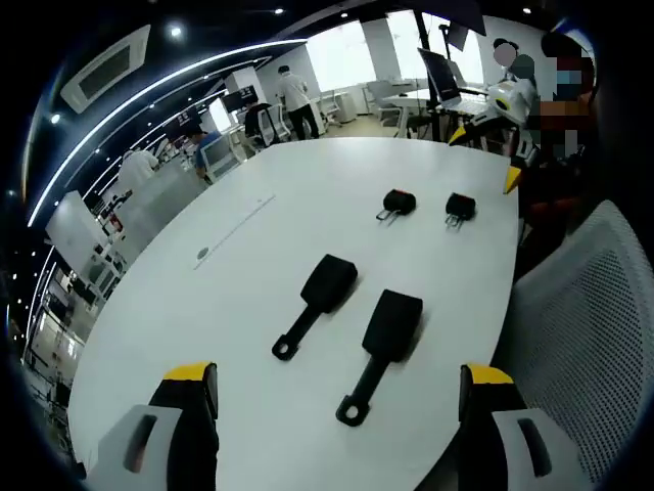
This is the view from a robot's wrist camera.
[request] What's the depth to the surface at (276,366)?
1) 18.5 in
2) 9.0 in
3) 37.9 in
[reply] 2) 9.0 in
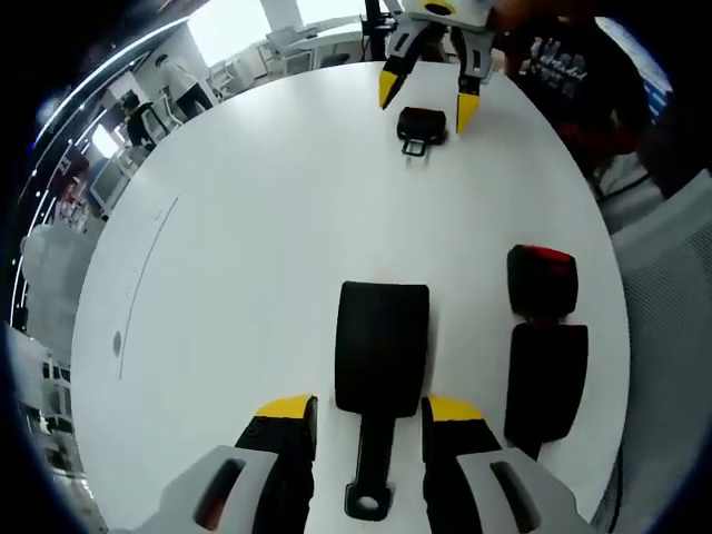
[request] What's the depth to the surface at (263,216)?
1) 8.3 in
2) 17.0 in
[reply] 1) 8.3 in
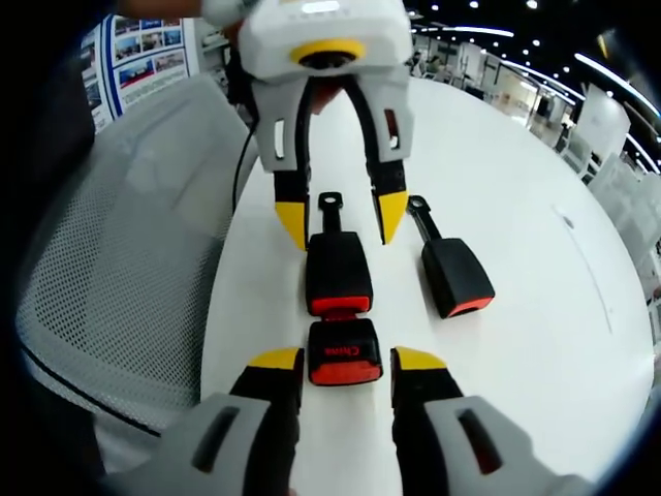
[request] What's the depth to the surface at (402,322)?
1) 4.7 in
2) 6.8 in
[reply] 2) 6.8 in
